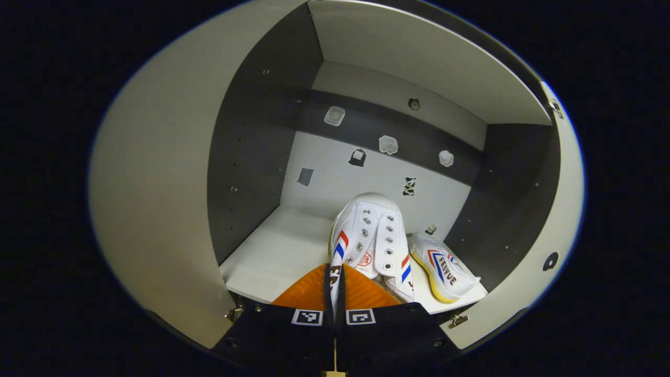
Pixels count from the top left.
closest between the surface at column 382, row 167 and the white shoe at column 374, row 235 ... The white shoe at column 374, row 235.
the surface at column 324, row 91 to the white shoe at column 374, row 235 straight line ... 31.2 cm.
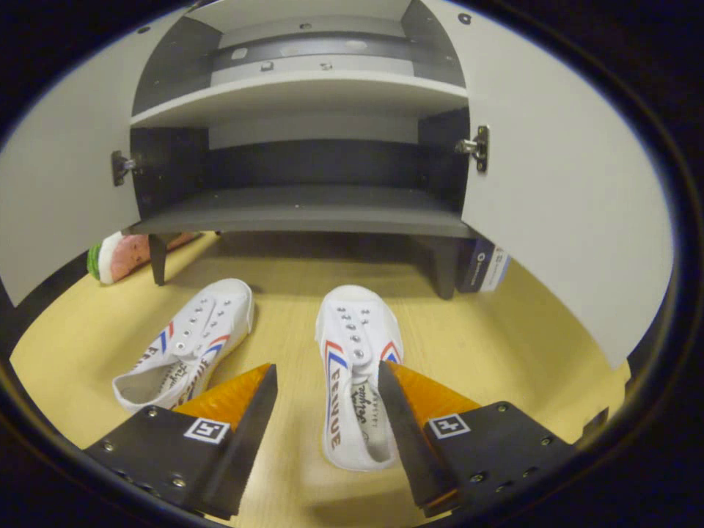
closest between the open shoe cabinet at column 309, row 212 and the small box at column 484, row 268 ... The open shoe cabinet.
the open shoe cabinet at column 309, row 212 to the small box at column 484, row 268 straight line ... 25.5 cm.
